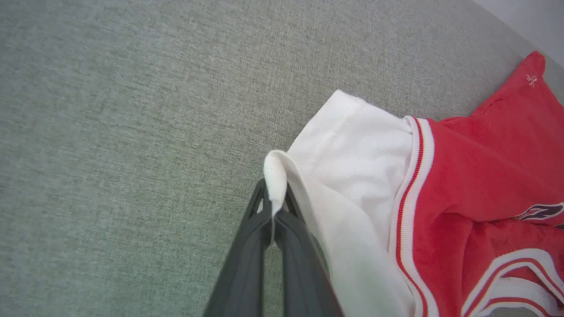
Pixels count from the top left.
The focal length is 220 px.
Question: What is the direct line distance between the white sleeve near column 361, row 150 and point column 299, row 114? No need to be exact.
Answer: approx. 4 cm

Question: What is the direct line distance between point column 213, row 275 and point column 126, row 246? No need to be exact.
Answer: approx. 4 cm

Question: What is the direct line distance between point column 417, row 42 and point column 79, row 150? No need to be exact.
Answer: approx. 24 cm

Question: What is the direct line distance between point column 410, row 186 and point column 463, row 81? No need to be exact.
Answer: approx. 13 cm

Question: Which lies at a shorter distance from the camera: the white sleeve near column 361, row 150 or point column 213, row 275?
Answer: point column 213, row 275

